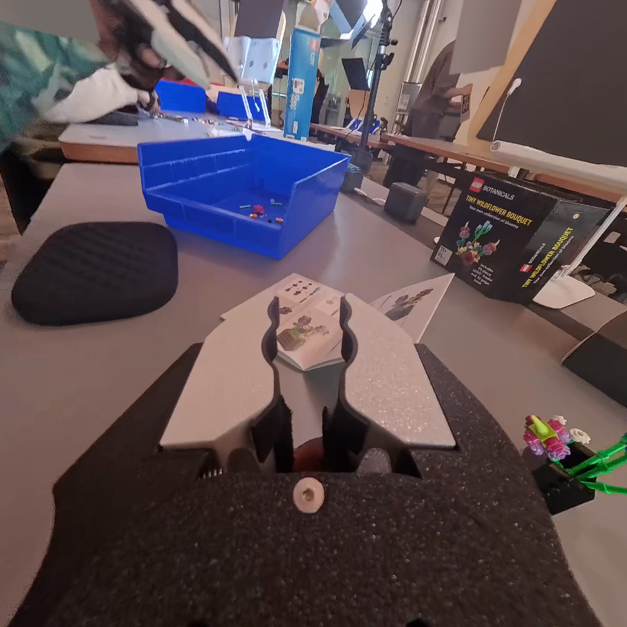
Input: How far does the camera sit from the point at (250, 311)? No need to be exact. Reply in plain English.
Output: 11 centimetres.
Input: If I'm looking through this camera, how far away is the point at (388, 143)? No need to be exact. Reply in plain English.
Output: Somewhere near 220 centimetres.
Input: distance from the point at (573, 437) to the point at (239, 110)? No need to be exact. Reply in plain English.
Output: roughly 176 centimetres
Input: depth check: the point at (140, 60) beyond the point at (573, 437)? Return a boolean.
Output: True
